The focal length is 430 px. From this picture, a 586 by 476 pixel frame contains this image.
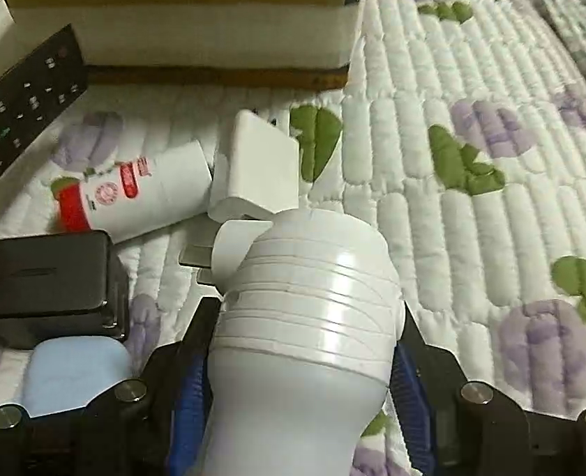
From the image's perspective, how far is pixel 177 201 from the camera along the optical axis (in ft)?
0.634

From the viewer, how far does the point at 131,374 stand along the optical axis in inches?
6.54

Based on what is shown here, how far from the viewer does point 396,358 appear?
0.317 ft

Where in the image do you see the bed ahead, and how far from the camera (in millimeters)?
[411, 67], 242 millimeters

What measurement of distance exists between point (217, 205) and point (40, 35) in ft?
0.566

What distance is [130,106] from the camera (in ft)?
0.802

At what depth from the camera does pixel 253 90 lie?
248mm

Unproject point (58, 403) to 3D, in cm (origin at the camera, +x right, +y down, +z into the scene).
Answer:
(-9.1, 6.6, 14.2)

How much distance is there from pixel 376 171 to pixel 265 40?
0.091 meters

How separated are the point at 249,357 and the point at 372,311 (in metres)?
0.028

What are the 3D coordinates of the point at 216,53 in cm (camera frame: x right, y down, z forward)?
(-4.3, -10.1, 21.9)

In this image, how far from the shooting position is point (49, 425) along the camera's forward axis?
0.237 ft

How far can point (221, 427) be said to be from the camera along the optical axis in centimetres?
8.3

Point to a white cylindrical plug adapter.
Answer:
[298,393]

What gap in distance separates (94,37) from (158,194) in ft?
0.371

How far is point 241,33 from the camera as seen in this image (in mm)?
206

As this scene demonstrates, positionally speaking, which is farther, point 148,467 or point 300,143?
point 300,143

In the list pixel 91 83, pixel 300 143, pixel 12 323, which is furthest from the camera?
pixel 91 83

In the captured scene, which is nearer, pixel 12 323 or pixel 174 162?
pixel 12 323
